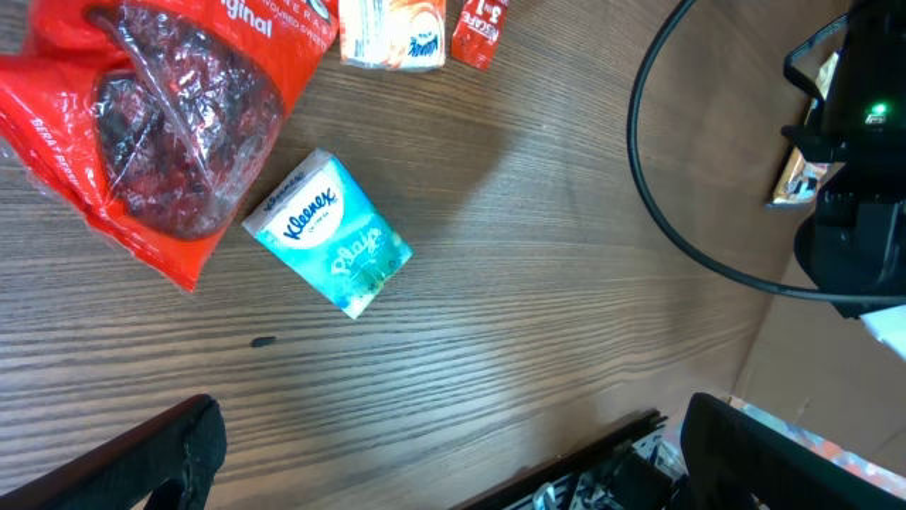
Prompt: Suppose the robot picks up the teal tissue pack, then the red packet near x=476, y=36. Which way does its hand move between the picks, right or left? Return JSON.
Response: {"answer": "right"}

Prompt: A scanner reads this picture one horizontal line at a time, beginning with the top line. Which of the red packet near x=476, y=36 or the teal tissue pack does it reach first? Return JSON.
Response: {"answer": "the red packet"}

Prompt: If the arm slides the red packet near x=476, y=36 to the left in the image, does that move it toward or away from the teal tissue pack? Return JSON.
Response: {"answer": "toward"}

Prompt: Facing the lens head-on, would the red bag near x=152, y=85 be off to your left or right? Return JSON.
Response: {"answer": "right"}

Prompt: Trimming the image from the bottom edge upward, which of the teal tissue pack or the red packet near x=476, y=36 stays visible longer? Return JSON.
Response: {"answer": "the red packet"}

